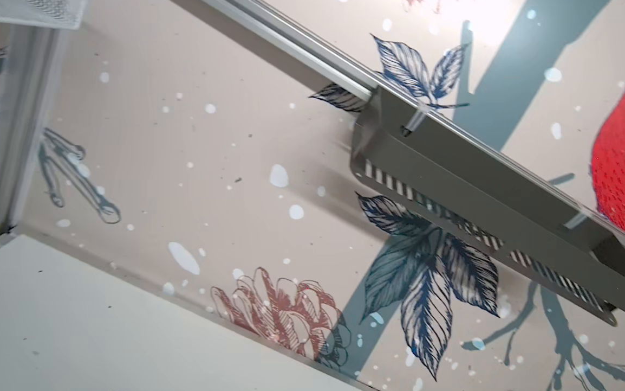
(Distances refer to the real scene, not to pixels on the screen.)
distance the point at <17, 288> and the point at <353, 301> 48 centimetres
distance the point at <287, 347> and the point at <376, 86> 45 centimetres
distance the point at <70, 200> and the point at <131, 22> 27 centimetres
distance from camera to the point at <131, 22>? 49 centimetres
How far does the camera sit from the point at <353, 301>? 63 centimetres
depth of the point at <376, 86> 46 centimetres
